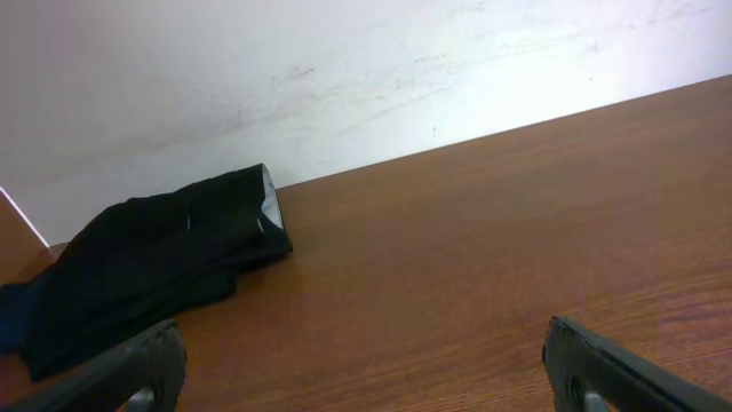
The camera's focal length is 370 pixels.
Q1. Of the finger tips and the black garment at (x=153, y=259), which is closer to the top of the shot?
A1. the black garment at (x=153, y=259)

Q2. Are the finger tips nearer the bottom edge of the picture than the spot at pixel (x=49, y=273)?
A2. yes

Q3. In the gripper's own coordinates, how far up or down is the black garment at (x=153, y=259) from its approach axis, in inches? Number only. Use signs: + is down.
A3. 7.1

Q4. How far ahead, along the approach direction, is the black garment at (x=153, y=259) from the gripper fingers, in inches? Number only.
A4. 11.9

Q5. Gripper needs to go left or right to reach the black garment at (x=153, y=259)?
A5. left

